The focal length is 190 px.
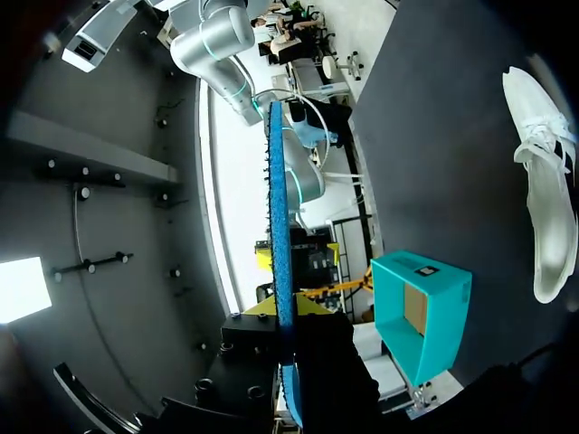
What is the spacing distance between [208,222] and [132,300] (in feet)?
5.616

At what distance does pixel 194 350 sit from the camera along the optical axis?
8.229 feet

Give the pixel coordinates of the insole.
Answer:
(276, 226)

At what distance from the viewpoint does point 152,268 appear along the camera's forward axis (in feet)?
7.289

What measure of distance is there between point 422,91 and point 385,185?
42.4 cm

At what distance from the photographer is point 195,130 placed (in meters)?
2.846

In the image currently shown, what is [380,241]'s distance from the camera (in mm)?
840

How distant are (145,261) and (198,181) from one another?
5.054 ft

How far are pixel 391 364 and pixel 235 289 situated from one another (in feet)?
10.089

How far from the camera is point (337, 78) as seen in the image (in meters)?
2.569

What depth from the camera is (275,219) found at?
0.081 metres

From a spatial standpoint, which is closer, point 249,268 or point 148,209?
point 148,209

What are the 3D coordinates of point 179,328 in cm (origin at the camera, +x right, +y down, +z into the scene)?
(-175.7, 173.4, 238.4)

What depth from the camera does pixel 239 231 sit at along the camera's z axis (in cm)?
320.9

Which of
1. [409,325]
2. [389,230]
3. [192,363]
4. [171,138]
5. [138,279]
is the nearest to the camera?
[409,325]

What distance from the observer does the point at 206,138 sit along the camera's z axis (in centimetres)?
289.5

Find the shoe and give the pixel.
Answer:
[545,194]

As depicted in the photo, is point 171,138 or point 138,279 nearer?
point 138,279

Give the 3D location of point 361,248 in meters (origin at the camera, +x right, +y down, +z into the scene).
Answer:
(1.243, 0.447, 3.055)
